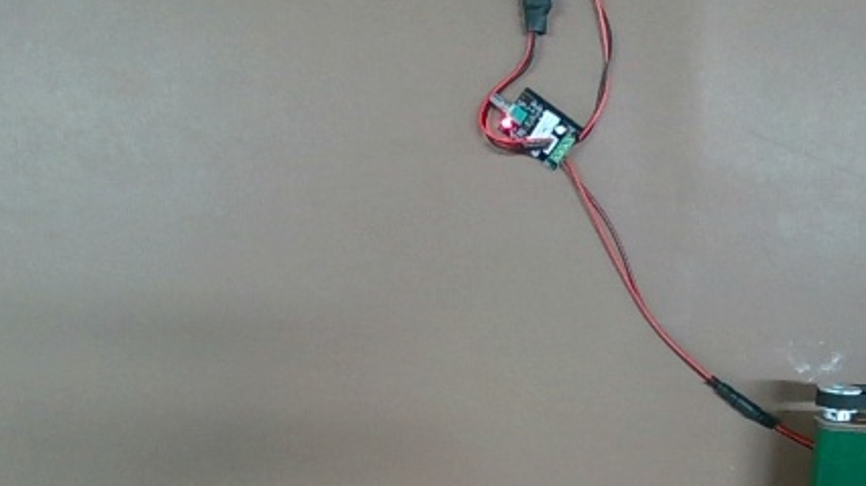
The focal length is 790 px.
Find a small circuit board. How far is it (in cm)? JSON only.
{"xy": [535, 123], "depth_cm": 53.9}
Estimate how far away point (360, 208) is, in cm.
56.0
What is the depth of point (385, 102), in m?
0.547
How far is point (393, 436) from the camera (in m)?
0.587
